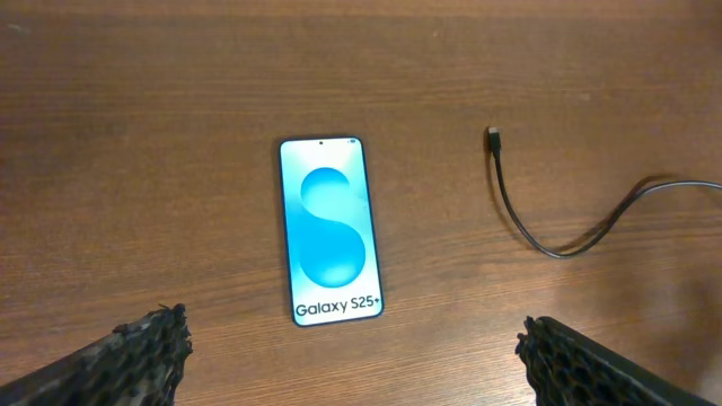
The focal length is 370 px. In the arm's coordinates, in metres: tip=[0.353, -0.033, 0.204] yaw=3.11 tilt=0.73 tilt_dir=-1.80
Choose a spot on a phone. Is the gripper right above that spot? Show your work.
Phone: at (334, 275)
Where the gripper would land: (315, 310)
Offset right in the image ≈ 0.014 m
Offset up in the image ≈ 0.028 m
Image right, in the arm's axes = (cos(yaw), sin(yaw)) = (cos(3.11), sin(3.11)) = (-1.000, 0.032)
Image up, in the arm's axes = (-sin(yaw), cos(yaw)) = (-0.032, -1.000)
Move = offset right × image right + offset up × image up = 0.014 × (-1.000, 0.032) + 0.028 × (-0.032, -1.000) = (-0.015, -0.028) m
Target = tip + move = (0.353, -0.033) + (-0.015, -0.028) = (0.338, -0.061) m
Distance to move = √((-0.015)² + (-0.028)²) = 0.032 m
Lined up (within 0.02 m)? 0.032 ≥ 0.02, so no
